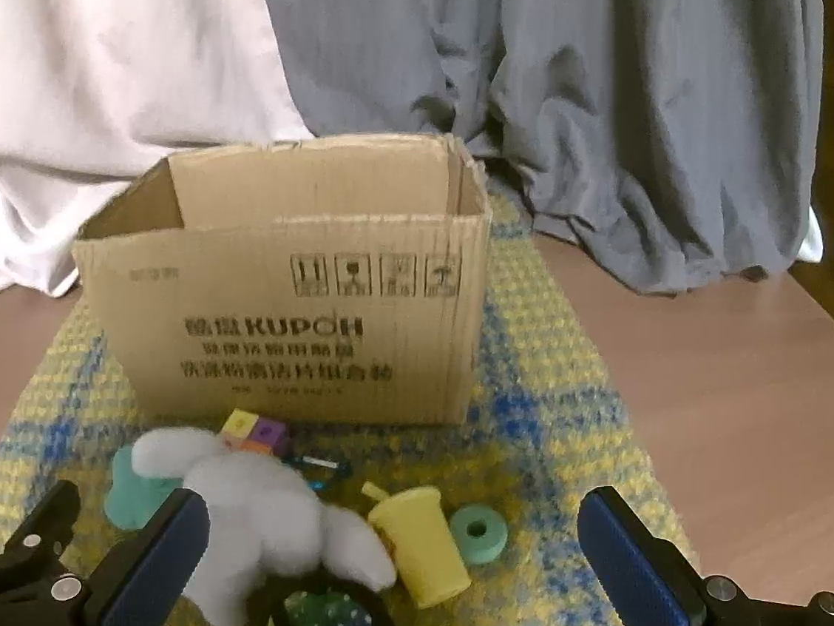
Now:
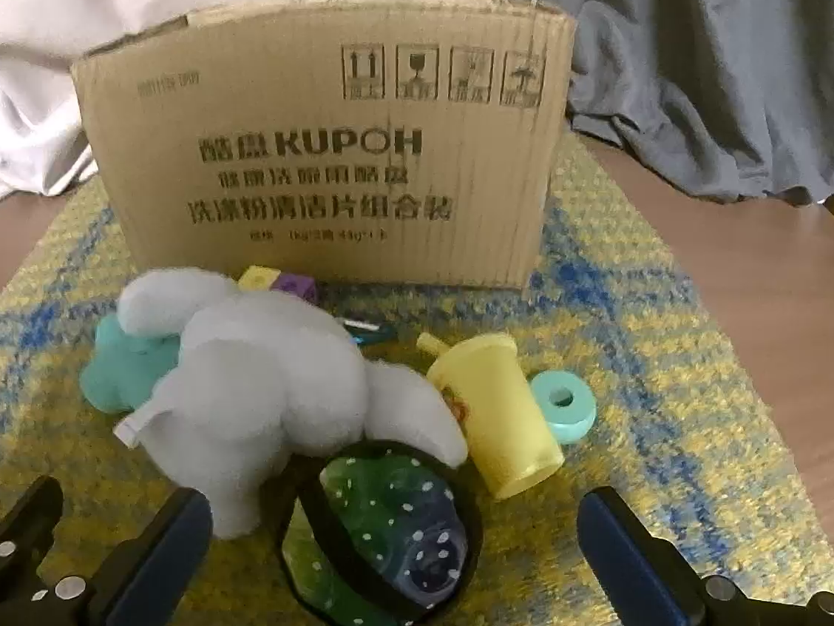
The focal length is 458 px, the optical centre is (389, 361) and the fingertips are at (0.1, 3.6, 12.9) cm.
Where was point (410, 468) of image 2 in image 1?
[342, 602]
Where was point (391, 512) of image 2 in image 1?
out of view
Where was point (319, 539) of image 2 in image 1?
out of view
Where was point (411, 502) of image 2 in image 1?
[343, 624]
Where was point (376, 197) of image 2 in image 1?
[330, 366]
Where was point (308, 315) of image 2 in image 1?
[277, 474]
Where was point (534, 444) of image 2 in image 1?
[447, 573]
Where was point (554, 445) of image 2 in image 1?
[464, 573]
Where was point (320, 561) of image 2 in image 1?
out of view
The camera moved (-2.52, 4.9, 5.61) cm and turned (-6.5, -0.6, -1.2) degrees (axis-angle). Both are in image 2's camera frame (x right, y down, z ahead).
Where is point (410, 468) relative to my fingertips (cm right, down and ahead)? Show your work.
In image 1: (342, 602)
Lens distortion: too large to triangulate
Depth ≈ 12.2 cm
Right of the camera = (x − centre x) × depth ÷ focal length = (410 − 389) × 12.2 ÷ 458 = 0.6 cm
Down from the camera = (y − centre y) × depth ÷ focal length = (468 − 361) × 12.2 ÷ 458 = 2.9 cm
Offset = (right, down, depth) − fingertips = (0.6, 2.9, 12.2) − (0.1, 3.6, 12.9) = (0.5, -0.7, -0.7) cm
Is that point where the fingertips would close? yes
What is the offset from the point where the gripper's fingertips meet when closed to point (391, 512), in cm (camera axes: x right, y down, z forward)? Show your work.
In image 1: out of view, so can't triangulate
Depth ≈ 11.3 cm
Right of the camera ≈ 0.0 cm
Down from the camera ≈ 3.9 cm
Offset = (right, down, depth) − fingertips = (0.0, 3.9, 11.3) − (0.1, 3.6, 12.9) = (-0.1, 0.3, -1.6) cm
Is that point where the fingertips would close? yes
